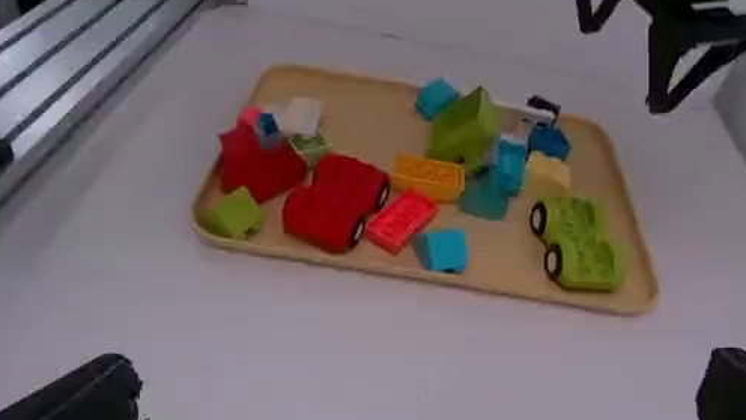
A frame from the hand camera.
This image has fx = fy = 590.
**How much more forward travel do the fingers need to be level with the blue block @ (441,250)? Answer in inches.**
12.1in.

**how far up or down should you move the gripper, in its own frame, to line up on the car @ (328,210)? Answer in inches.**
6.1in down.

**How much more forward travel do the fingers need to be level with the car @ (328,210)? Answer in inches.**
12.9in.

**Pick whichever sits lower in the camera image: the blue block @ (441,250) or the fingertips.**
The fingertips.

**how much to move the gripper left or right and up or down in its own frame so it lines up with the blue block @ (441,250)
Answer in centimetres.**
1.5cm right / 18.1cm down.

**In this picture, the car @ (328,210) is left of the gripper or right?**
Left.

